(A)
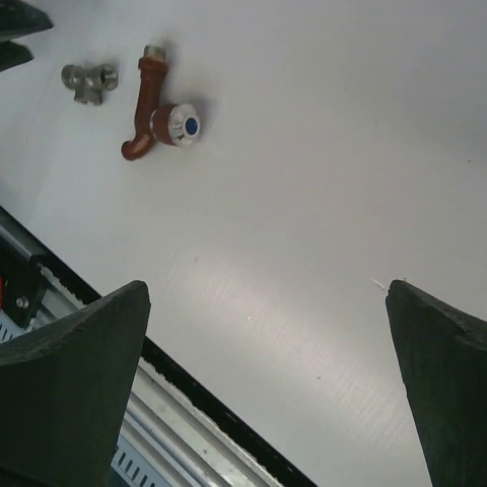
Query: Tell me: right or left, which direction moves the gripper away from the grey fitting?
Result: right
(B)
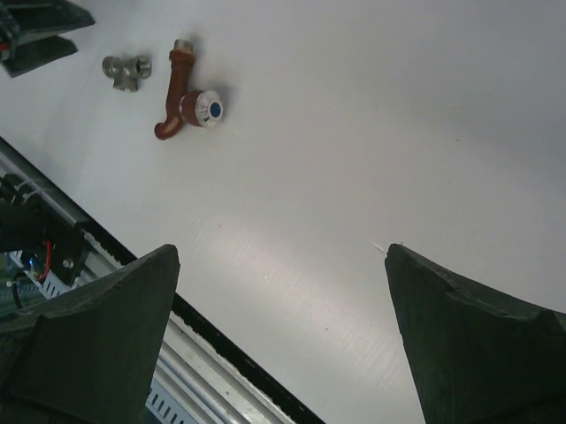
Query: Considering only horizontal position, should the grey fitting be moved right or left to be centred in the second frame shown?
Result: right
